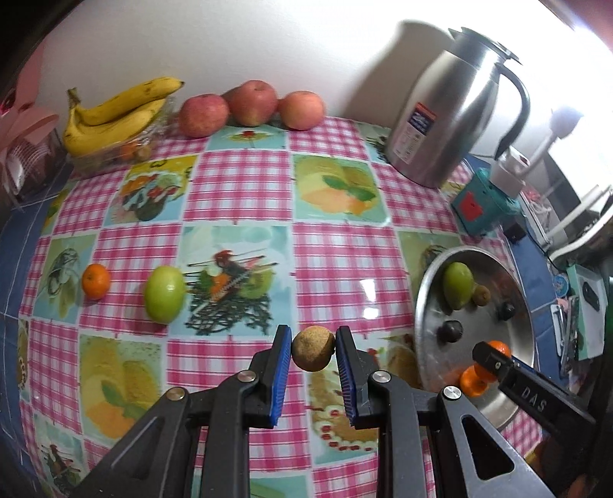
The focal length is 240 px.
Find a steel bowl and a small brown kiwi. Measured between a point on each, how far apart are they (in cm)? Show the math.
Steel bowl: at (422, 299), depth: about 20.3 cm
Small brown kiwi: at (312, 348), depth: about 11.0 cm
Gap across the image: about 10.4 cm
Depth gap = 20.3 - 11.0 = 9.3 cm
Total distance = sqrt(gap across the image^2 + depth gap^2) = sqrt(10.4^2 + 9.3^2) = 14.0 cm
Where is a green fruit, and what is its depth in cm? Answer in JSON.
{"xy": [165, 293], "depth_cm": 16.4}
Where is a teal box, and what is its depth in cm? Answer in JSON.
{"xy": [483, 203], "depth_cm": 25.7}
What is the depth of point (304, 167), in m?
0.288
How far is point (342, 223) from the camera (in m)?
0.262
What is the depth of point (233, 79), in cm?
27.9
